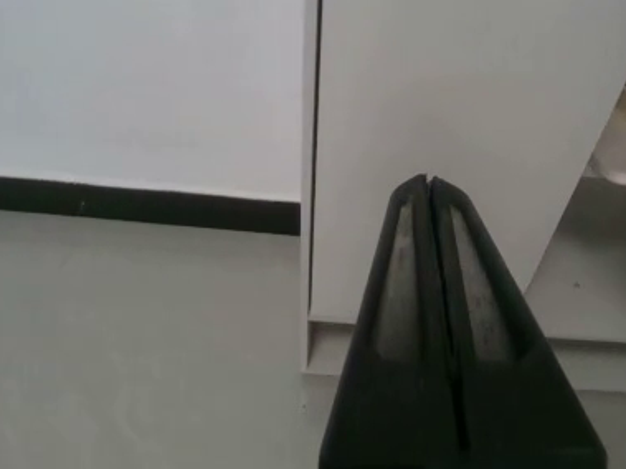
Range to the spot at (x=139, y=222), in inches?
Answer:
Maybe 41.7 in.
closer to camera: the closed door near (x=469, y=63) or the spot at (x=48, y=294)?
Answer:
Looks like the closed door near (x=469, y=63).
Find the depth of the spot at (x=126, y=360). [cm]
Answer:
Approximately 89.0 cm.
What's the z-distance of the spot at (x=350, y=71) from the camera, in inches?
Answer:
Roughly 18.1 in.
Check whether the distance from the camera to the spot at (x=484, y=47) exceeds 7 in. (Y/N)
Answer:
Y
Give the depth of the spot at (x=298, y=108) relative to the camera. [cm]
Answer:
85.9 cm from the camera.
